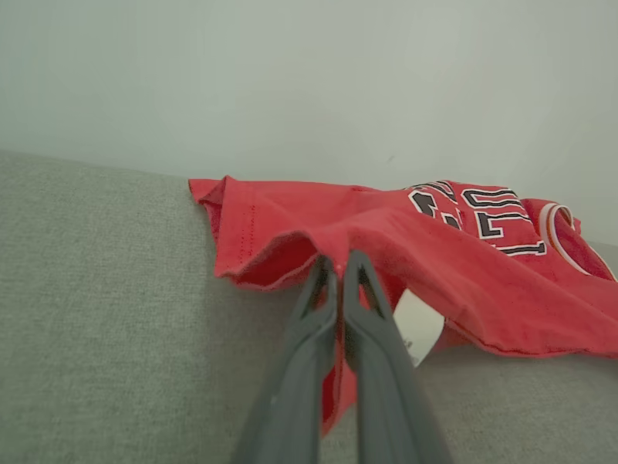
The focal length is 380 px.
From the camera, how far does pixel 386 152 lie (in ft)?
1.59

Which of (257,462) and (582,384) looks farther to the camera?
(582,384)

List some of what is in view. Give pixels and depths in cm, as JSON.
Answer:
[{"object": "plain pale wall", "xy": [335, 52], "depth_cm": 40.0}]

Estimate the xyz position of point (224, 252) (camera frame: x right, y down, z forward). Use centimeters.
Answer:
(-4.6, 1.2, 21.2)

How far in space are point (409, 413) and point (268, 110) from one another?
40.0 cm

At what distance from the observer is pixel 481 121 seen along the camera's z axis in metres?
0.49

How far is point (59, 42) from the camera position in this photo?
0.34 meters

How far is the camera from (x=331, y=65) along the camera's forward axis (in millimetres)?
407

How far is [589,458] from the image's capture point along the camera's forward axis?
171 mm

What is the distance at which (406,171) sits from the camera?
507mm

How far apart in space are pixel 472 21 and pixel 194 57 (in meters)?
0.31

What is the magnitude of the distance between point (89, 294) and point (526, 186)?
601mm

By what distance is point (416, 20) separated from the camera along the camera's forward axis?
1.312ft

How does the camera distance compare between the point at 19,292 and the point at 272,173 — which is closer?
the point at 19,292

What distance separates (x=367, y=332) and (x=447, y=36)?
0.44 metres

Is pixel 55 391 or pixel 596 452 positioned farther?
pixel 596 452

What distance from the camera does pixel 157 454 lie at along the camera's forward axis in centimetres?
12.8

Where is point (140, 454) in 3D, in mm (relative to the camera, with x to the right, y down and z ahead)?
(-55, 73, 126)
